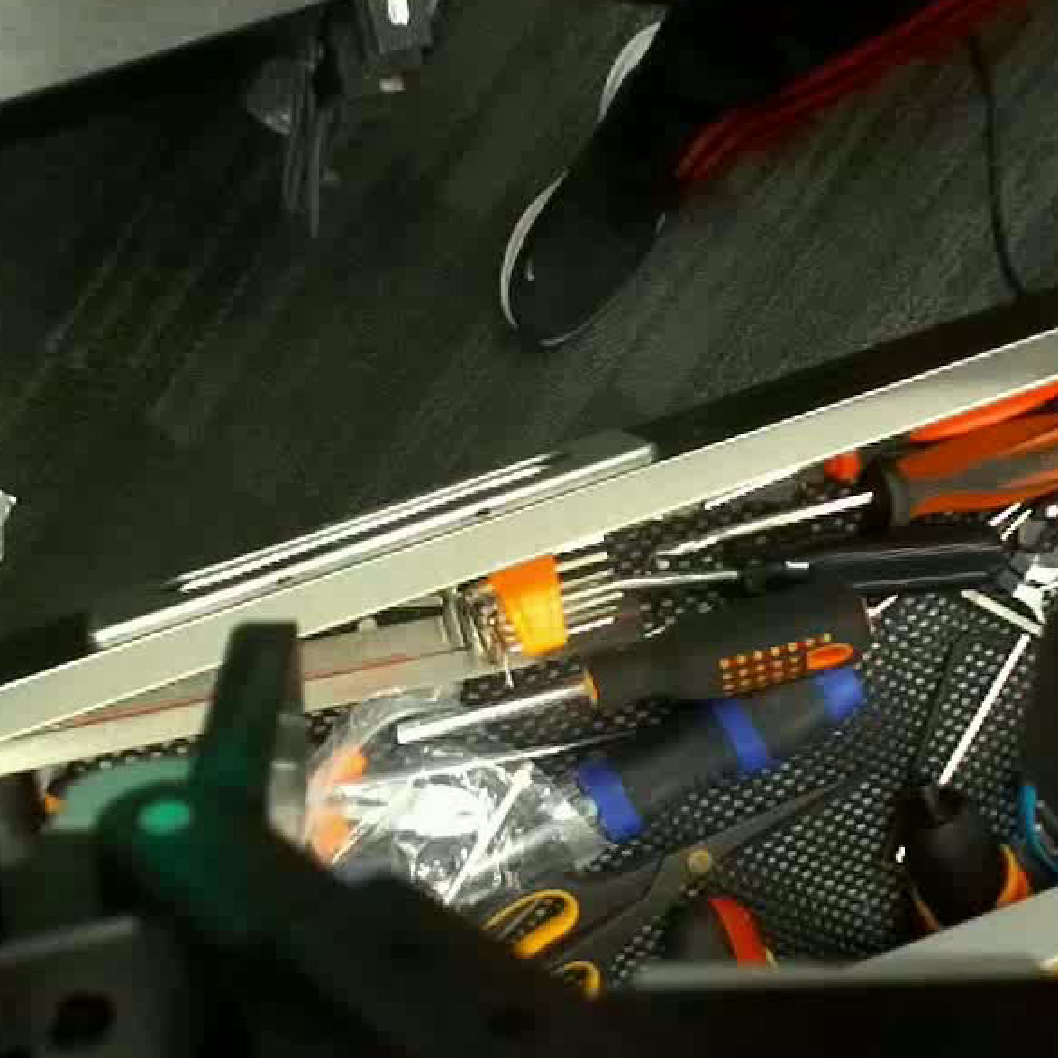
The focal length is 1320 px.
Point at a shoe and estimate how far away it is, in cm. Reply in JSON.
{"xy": [593, 218], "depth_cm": 115.3}
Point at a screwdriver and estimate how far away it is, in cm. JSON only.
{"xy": [770, 638], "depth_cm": 46.5}
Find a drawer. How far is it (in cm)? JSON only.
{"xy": [72, 693], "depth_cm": 40.3}
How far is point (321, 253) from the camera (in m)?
1.160
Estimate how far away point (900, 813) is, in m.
0.545
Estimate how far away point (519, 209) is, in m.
1.184
